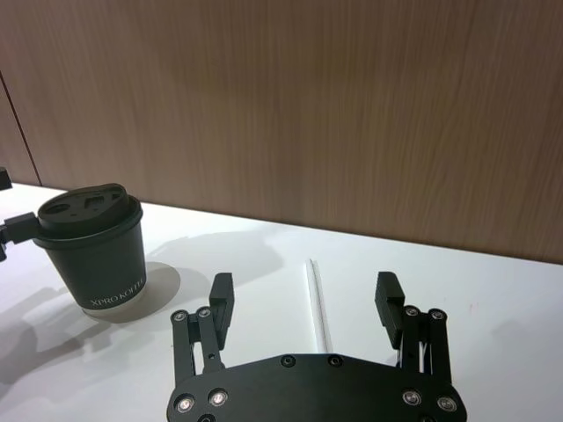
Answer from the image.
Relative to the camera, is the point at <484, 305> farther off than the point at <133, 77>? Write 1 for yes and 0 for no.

0

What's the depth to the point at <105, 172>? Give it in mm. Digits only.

545

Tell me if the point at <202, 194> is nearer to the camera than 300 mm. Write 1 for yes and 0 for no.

0

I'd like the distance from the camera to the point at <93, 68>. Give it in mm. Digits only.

461

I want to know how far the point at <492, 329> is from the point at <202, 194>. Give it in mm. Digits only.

382

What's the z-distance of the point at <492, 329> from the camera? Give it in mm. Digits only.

307

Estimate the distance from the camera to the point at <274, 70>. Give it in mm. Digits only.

385

